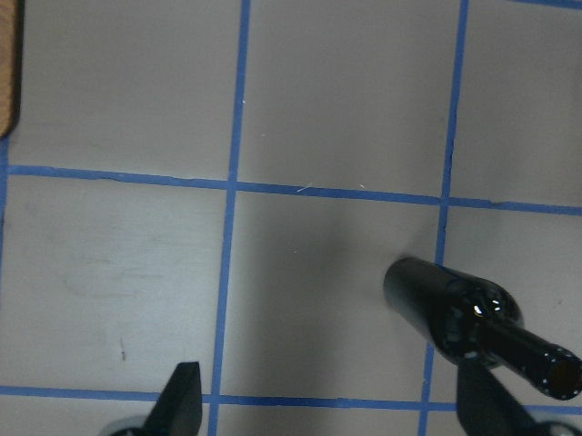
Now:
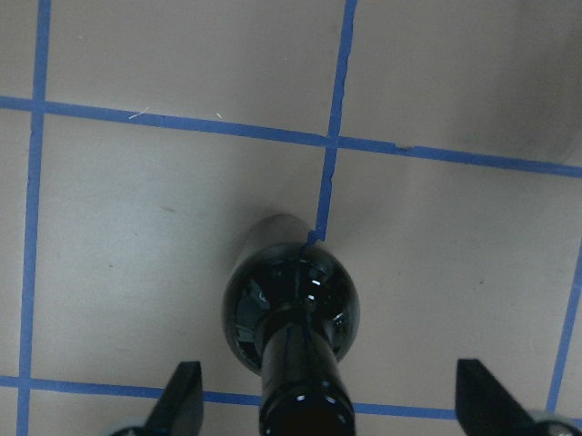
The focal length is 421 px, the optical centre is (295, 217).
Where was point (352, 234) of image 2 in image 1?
[462, 270]
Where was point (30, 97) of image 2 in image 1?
[225, 179]
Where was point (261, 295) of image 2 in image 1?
[460, 314]
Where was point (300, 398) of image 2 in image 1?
[553, 360]
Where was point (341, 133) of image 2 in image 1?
[450, 195]
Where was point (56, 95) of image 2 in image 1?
[245, 177]
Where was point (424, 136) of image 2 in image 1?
[511, 194]
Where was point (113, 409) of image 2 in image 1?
[283, 417]
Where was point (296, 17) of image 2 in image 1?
[415, 114]
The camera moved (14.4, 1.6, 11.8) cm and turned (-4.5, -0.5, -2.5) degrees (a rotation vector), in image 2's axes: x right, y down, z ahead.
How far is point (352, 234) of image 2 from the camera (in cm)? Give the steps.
Same point in image 1: (462, 270)
Lens distortion: small
With the camera's turn undone = (462, 270) rotated by (4.5, 0.5, 2.5) degrees = (463, 244)
Shift in x = 463 − 352 = 111 px
Pixels from centre = 463 − 295 = 168 px
Depth = (focal length × move right − pixels from centre × move ahead) / shift = (421 × 14.4 − 168 × 11.8) / 111 = (6062.4 − 1982.4) / 111 = 4080 / 111 = 36.8 cm
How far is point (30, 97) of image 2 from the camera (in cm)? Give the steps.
Same point in image 1: (225, 179)
Lens distortion: small
With the camera's turn undone = (225, 179) rotated by (4.5, 0.5, 2.5) degrees = (231, 142)
Shift in x = 231 − 30 = 201 px
Pixels from centre = 231 − 295 = -64 px
Depth = (focal length × move right − pixels from centre × move ahead) / shift = (421 × 14.4 − (-64) × 11.8) / 201 = (6062.4 − (-755.2)) / 201 = 6817.6 / 201 = 33.9 cm
